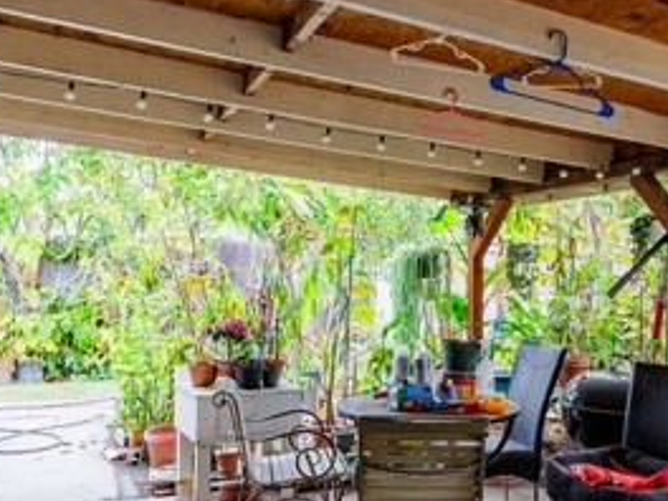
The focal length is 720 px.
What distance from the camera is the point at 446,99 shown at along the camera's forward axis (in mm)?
3158

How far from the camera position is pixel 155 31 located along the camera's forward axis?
2697 millimetres

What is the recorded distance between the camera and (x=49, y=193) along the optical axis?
24.9 feet

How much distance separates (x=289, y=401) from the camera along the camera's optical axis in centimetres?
440

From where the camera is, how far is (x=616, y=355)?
532cm

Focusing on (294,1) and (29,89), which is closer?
(294,1)

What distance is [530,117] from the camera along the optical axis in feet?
10.8

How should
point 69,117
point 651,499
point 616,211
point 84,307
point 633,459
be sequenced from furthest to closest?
1. point 84,307
2. point 616,211
3. point 69,117
4. point 633,459
5. point 651,499

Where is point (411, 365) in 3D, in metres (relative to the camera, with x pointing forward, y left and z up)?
(4.19, -0.48, -0.68)

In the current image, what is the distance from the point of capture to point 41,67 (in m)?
3.12

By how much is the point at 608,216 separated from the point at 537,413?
12.0 feet

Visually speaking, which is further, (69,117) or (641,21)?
(69,117)

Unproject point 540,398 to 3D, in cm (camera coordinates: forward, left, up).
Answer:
(366, -111, -79)

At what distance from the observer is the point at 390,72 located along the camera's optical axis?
3.12 meters

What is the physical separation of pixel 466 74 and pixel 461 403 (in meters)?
1.55

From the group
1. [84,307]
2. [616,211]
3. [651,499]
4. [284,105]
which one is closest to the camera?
[651,499]

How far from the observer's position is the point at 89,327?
8.82 m

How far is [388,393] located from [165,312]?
303 centimetres

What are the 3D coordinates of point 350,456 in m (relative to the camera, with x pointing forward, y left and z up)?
(3.97, -0.12, -1.15)

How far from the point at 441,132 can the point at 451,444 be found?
1863 mm

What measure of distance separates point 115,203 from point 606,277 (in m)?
4.50

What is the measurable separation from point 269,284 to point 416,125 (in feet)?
7.96

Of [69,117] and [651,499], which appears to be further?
[69,117]
